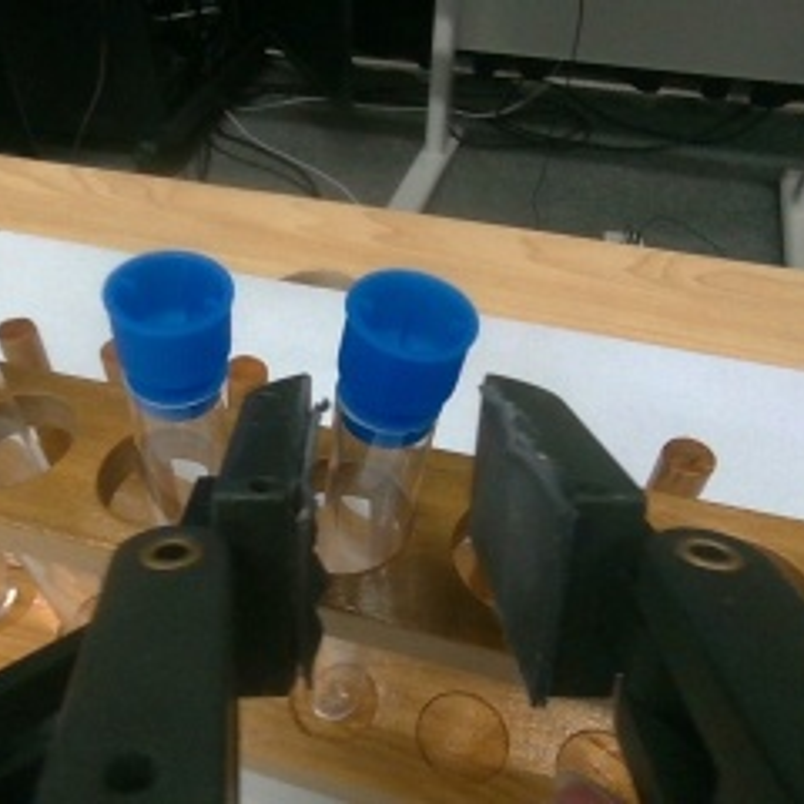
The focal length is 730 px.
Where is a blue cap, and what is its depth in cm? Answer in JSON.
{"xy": [169, 289], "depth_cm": 9.6}
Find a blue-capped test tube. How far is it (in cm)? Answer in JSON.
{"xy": [410, 319], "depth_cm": 7.8}
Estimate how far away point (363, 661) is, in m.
0.172
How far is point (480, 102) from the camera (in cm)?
187.0
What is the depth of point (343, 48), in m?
1.506
